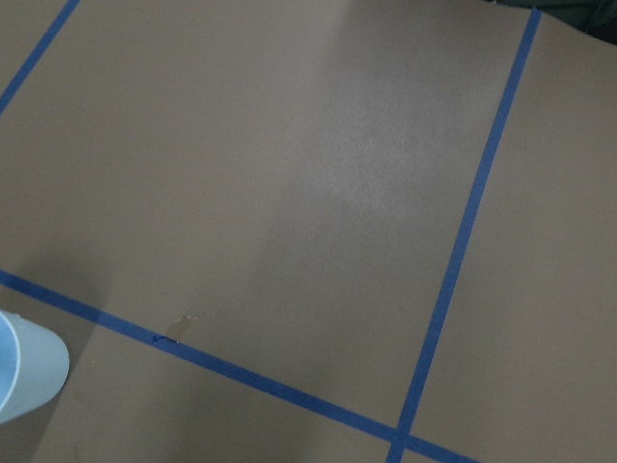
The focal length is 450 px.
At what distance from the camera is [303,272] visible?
1.159ft

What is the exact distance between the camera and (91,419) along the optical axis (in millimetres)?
317

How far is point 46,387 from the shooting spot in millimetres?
295

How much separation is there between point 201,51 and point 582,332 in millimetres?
398

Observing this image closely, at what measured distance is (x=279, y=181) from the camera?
37.3cm

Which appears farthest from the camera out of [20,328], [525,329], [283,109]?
[283,109]

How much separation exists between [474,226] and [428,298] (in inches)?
2.91

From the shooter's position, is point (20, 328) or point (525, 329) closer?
point (20, 328)

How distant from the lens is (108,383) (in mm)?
324

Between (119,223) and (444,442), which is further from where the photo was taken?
(119,223)

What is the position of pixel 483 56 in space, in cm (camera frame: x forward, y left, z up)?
(41.8, -16.4, 16.3)

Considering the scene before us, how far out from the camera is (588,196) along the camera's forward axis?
0.384 m

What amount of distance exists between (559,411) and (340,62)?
0.338 m

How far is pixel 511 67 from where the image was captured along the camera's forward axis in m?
0.416

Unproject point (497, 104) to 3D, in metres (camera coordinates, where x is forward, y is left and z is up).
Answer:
(0.405, -0.171, 0.115)

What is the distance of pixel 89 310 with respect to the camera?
0.337 meters

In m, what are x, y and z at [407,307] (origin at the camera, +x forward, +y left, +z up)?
(0.350, -0.077, -0.060)

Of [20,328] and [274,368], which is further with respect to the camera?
[274,368]

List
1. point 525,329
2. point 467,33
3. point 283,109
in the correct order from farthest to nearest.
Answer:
point 467,33 → point 283,109 → point 525,329

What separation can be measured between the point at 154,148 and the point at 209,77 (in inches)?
3.22

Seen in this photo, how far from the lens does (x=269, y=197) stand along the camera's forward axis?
369 mm

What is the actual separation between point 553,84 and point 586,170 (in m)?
0.088

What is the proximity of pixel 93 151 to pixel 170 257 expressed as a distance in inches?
4.47
